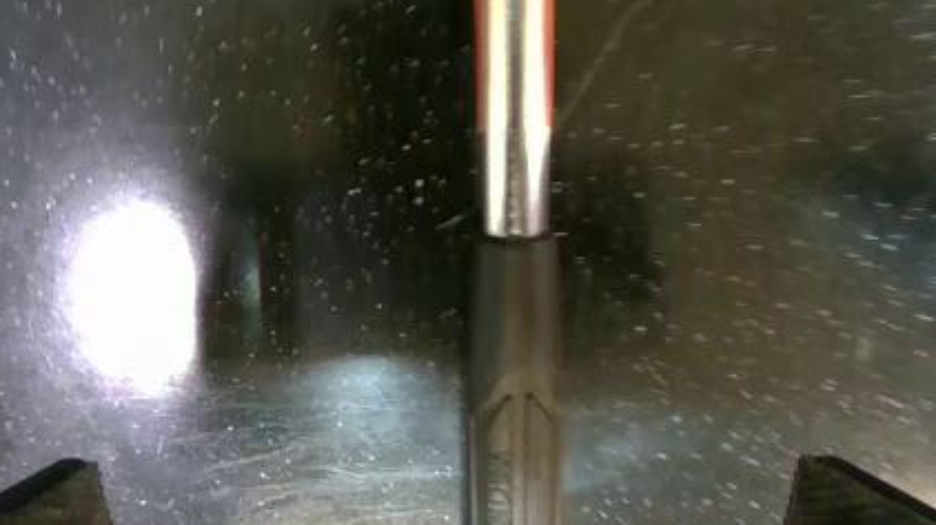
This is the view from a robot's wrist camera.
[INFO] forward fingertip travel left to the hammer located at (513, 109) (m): 0.036
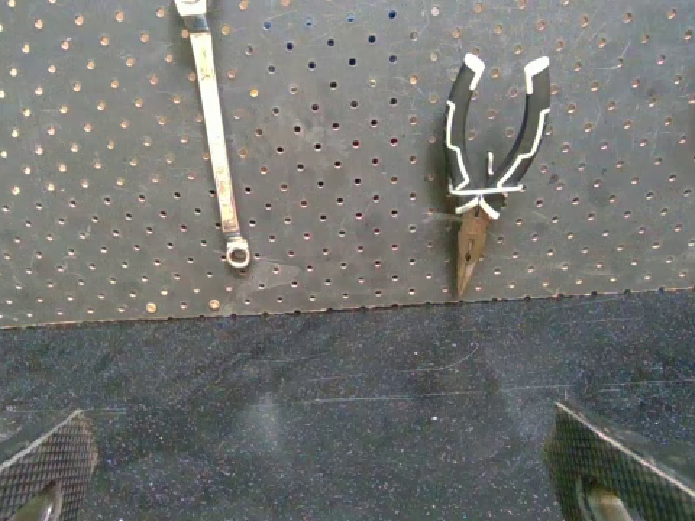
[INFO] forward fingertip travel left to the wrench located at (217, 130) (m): 0.247
